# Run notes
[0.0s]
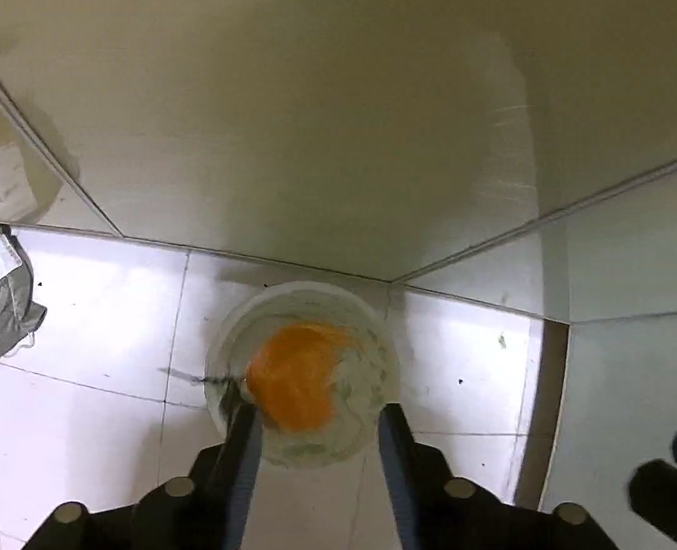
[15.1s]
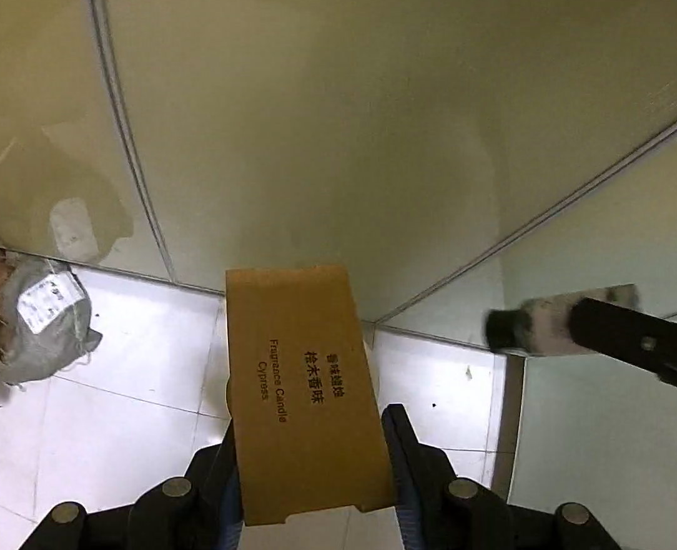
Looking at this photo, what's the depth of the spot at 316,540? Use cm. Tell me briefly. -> Around 54.7 centimetres.
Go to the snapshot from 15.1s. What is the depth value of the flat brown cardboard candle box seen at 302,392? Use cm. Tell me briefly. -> Maybe 10.0 centimetres.
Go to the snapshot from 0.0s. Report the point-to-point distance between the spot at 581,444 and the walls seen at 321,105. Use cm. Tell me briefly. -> That's roughly 59.4 centimetres.
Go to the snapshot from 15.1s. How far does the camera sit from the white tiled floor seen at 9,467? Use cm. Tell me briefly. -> 43.5 centimetres.
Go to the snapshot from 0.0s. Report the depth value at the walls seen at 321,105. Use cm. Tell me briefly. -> Its depth is about 19.3 centimetres.
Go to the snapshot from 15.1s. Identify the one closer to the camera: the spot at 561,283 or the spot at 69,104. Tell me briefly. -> Looks like the spot at 69,104.
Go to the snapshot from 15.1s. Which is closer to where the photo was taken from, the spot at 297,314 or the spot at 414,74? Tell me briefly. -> Should be the spot at 297,314.
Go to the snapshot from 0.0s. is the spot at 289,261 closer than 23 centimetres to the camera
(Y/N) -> N
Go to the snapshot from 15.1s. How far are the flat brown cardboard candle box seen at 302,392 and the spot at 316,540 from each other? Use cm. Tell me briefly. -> They're about 61.5 centimetres apart.
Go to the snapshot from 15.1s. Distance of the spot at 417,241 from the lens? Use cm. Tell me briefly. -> About 41.5 centimetres from the camera.
